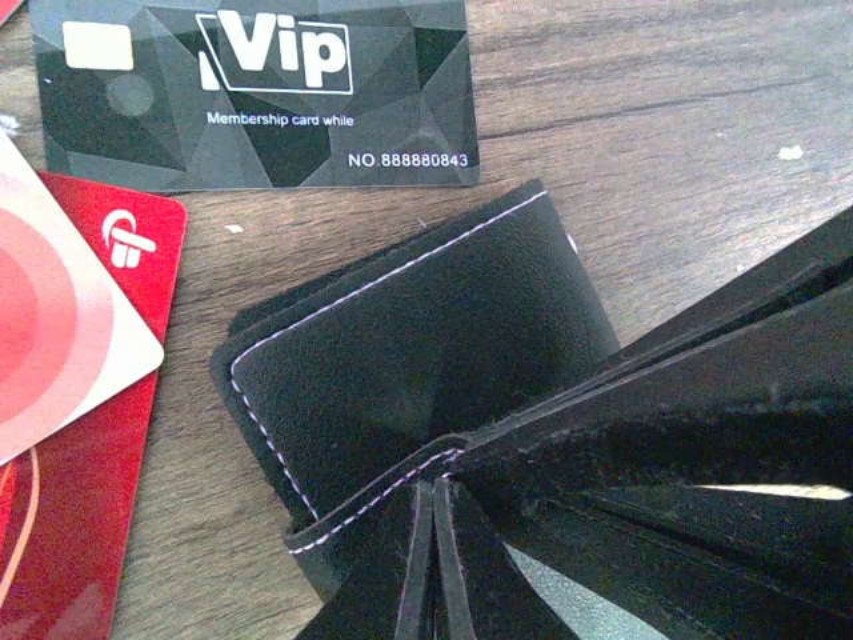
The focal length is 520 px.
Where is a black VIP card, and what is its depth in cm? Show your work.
Position in the image: (169, 94)
Edges: (41, 95), (472, 95)
Apparent size = 472 − 41 = 431 px
Physical size ≈ 7.8 cm
Depth = focal length × physical size ÷ apparent size = 520 × 7.8 ÷ 431 = 9.4 cm
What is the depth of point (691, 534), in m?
0.07
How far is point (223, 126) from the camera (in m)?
0.10
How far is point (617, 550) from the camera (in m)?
0.08
